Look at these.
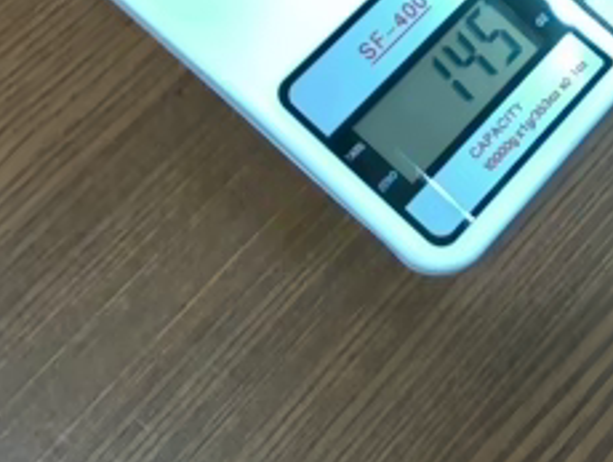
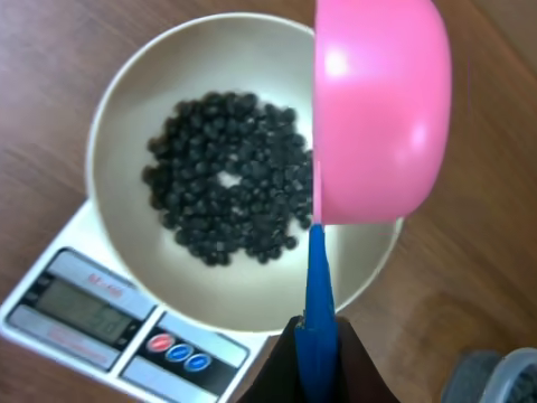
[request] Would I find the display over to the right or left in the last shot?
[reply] Left
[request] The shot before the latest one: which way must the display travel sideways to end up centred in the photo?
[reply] Left
